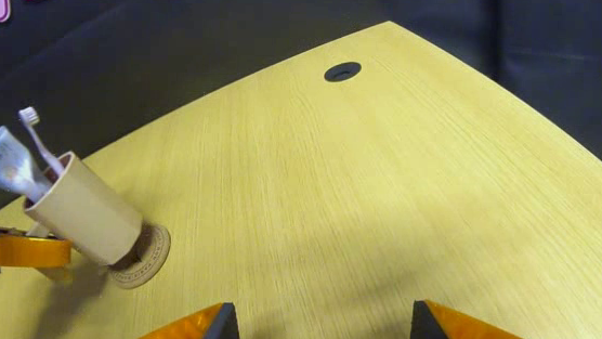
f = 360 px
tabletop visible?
Yep
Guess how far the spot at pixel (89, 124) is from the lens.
56.3 centimeters from the camera.
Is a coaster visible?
Yep
